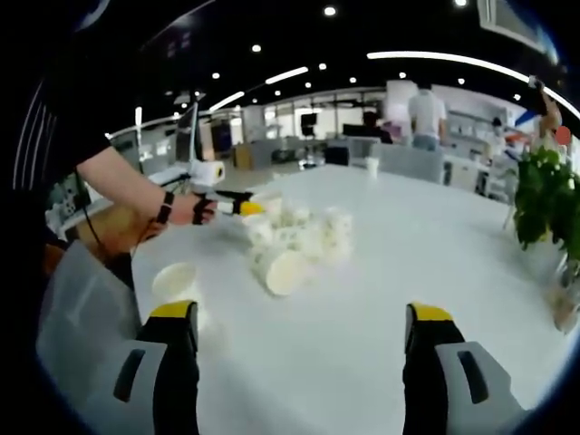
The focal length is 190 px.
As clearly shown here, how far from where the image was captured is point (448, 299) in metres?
0.226

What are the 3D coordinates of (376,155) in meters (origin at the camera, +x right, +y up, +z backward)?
(0.465, 0.397, -1.059)

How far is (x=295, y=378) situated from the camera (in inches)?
6.39

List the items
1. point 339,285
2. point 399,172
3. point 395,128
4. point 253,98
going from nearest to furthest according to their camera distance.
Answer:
point 339,285, point 399,172, point 395,128, point 253,98

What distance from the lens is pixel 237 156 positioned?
5074mm

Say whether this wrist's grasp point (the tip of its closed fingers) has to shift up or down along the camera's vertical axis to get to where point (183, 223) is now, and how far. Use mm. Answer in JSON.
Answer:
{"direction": "up", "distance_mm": 49}

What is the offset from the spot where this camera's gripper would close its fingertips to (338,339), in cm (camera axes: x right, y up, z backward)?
(3.8, -9.6, -8.0)

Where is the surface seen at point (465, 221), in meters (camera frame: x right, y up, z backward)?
(0.524, -0.003, -0.442)

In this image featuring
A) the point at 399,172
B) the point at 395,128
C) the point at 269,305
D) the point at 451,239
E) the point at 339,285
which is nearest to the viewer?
the point at 269,305

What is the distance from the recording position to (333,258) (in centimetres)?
36.2

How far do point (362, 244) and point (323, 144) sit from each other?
5.452m

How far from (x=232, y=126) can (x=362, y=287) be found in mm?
5971

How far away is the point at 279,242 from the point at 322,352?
0.654ft

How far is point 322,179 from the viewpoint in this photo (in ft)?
2.910

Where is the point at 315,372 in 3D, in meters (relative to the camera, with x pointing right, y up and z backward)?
(0.018, -0.172, -0.168)

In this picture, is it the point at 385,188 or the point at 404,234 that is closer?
the point at 404,234

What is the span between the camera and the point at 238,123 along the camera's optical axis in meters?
5.035

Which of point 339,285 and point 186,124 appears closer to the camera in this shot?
point 339,285

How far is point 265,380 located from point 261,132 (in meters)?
5.931

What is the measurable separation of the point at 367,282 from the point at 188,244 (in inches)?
16.82

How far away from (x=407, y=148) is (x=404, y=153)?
3.7 centimetres

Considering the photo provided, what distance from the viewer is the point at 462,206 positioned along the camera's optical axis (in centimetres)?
54.9

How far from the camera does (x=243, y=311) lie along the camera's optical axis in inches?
10.08

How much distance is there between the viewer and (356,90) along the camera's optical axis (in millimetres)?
4456

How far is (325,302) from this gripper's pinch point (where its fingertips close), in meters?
0.158

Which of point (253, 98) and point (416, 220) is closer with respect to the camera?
point (416, 220)

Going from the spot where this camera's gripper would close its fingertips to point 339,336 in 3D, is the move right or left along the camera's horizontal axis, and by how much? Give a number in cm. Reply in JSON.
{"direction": "right", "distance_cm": 3.9}
